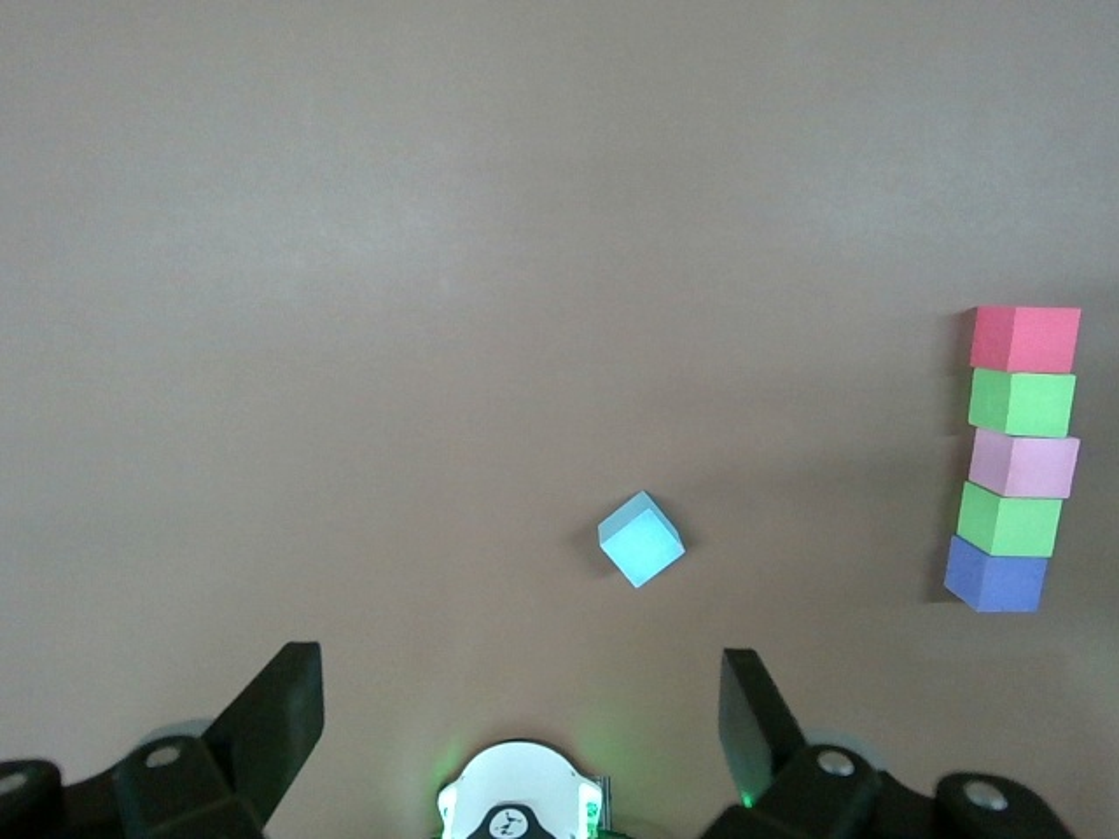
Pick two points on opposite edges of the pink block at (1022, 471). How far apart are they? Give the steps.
Physical size: about 5.8 cm
Opposite edges: (1020, 497), (1026, 437)
Size in the image = sqrt((1026 - 1020)^2 + (497 - 437)^2) = 60 px
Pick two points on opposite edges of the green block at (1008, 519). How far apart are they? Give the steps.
Physical size: about 5.8 cm
Opposite edges: (1001, 555), (1013, 498)
Size in the image = sqrt((1013 - 1001)^2 + (555 - 498)^2) = 58 px
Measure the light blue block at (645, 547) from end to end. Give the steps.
Physical size: about 7.5 cm
Opposite edges: (616, 510), (663, 569)
Size in the image = sqrt((663 - 616)^2 + (569 - 510)^2) = 75 px
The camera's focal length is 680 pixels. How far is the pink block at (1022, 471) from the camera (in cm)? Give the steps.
Distance from the camera = focal length * physical size / size in the image = 680 * 5.8 / 60 = 65.7 cm
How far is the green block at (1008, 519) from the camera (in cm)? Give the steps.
Distance from the camera = focal length * physical size / size in the image = 680 * 5.8 / 58 = 68.0 cm
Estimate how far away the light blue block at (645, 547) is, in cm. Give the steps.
Distance from the camera = focal length * physical size / size in the image = 680 * 7.5 / 75 = 68.0 cm
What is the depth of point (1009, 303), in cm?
67.0
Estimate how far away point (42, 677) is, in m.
0.753
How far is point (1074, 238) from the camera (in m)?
0.657
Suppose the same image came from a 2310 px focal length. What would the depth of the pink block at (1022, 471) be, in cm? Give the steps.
Distance from the camera = focal length * physical size / size in the image = 2310 * 5.8 / 60 = 223.3 cm
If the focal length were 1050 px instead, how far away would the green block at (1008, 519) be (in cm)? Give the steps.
Distance from the camera = focal length * physical size / size in the image = 1050 * 5.8 / 58 = 105.0 cm
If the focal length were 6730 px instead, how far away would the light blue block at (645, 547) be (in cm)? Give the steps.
Distance from the camera = focal length * physical size / size in the image = 6730 * 7.5 / 75 = 673.0 cm
